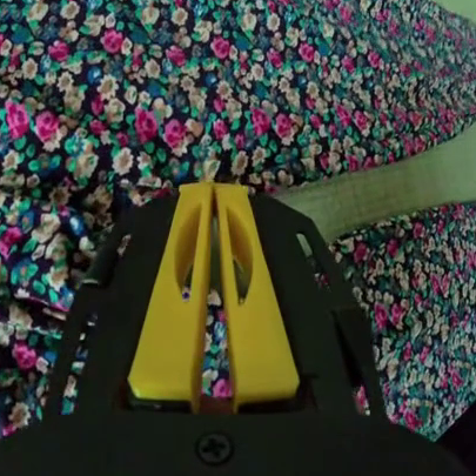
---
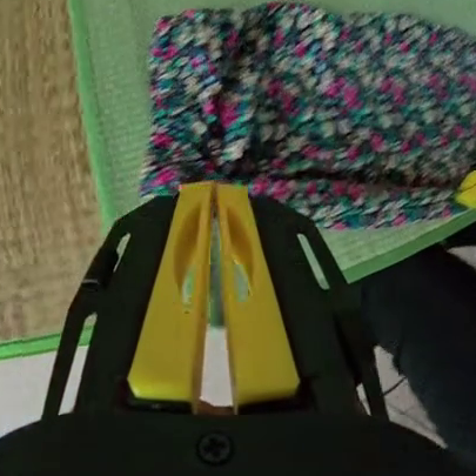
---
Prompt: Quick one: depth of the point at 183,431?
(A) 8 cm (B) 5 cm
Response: B

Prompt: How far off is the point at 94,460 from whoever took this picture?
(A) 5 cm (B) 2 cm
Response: A

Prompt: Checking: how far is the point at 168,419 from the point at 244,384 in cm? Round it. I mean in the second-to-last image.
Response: 2 cm

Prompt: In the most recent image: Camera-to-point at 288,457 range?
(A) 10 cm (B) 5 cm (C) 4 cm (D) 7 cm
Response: B

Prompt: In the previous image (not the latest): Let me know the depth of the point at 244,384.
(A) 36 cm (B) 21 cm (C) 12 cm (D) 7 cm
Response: D

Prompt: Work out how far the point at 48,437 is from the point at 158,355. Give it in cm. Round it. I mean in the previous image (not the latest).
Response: 3 cm

